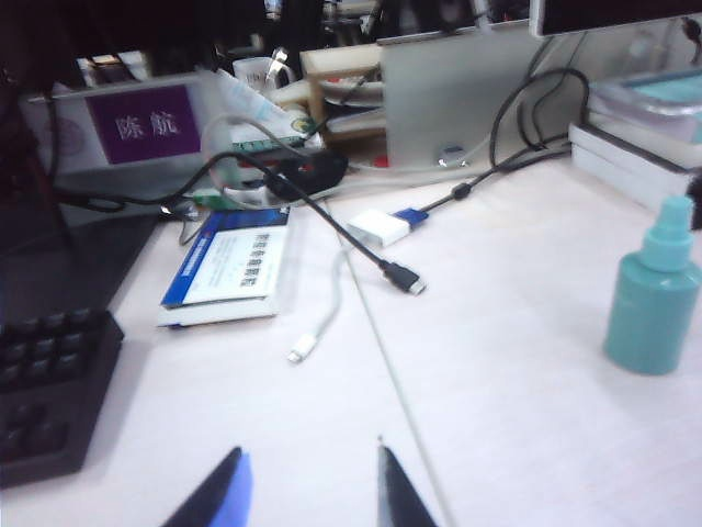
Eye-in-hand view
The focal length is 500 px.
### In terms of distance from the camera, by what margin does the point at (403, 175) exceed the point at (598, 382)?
About 34.1 centimeters.

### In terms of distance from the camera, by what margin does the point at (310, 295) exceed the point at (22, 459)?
About 15.5 centimeters.

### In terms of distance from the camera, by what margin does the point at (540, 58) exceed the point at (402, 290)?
About 17.2 centimeters.

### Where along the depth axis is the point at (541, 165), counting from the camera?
About 65.3 centimeters.

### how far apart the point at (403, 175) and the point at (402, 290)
About 27.2 centimeters.

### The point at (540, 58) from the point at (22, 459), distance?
About 63.6 centimeters.

